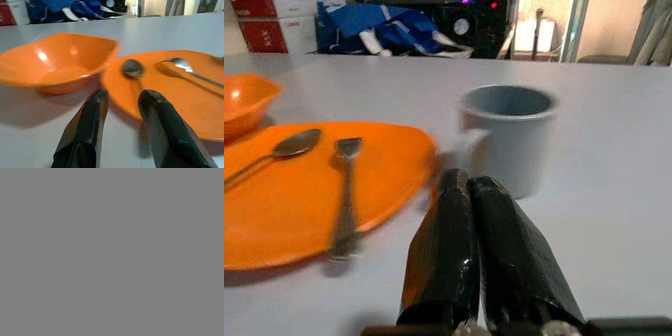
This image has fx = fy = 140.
depth at the spoon at (132,68): 26.5 centimetres
the spot at (103,108) depth (from camera): 7.8 centimetres
the spot at (167,131) depth value: 6.3 centimetres
closer to viewer the spot at (64,12) vs the spot at (152,141): the spot at (152,141)
relative depth the spot at (67,97) wrt the spot at (46,117): 3.2 centimetres
depth of the spot at (172,82): 23.7 centimetres
real distance the spot at (103,108) to the spot at (167,131): 3.4 centimetres
the spot at (46,117) / the spoon at (132,68) distance: 16.4 centimetres
